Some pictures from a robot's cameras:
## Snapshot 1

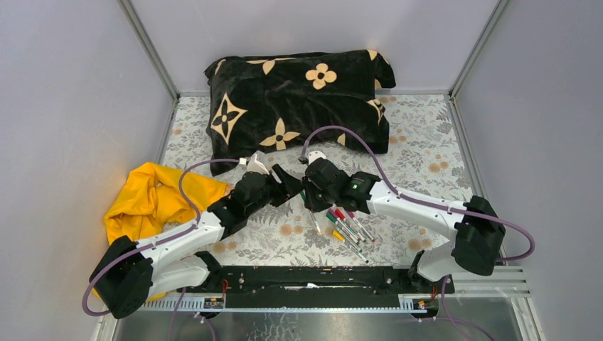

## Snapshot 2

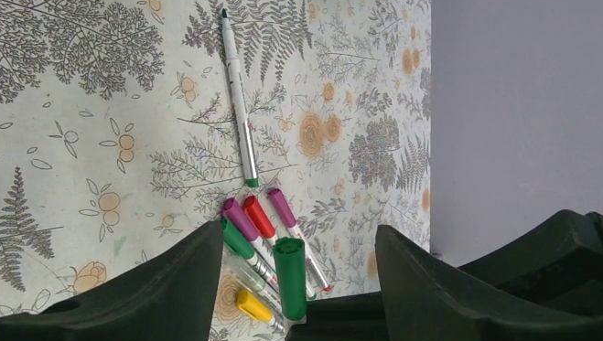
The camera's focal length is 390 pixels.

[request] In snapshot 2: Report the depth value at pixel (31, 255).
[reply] 7.7 inches.
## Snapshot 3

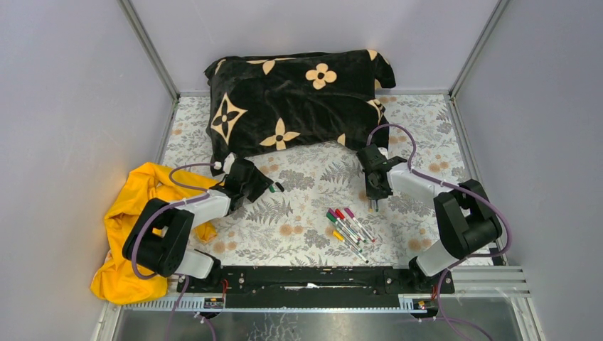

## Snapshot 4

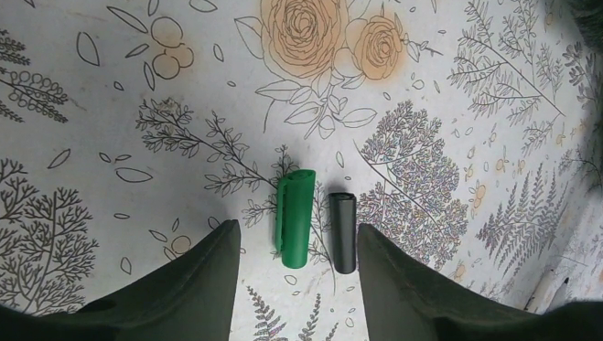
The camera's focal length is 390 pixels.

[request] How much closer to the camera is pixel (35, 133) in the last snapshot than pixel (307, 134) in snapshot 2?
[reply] 11.1 inches.
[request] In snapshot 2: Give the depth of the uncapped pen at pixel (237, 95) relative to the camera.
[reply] 11.8 inches.
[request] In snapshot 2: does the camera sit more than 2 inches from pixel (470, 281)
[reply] Yes.
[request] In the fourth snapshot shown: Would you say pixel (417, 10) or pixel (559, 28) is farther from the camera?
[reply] Pixel (559, 28).
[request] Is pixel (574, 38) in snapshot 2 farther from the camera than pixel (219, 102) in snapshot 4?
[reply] Yes.
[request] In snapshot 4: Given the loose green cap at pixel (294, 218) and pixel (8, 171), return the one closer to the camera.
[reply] Pixel (8, 171).
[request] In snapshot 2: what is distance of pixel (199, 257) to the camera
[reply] 4.5 inches.
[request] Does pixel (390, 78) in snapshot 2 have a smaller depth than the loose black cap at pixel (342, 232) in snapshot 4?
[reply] No.
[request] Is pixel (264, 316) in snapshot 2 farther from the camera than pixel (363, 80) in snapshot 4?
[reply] Yes.
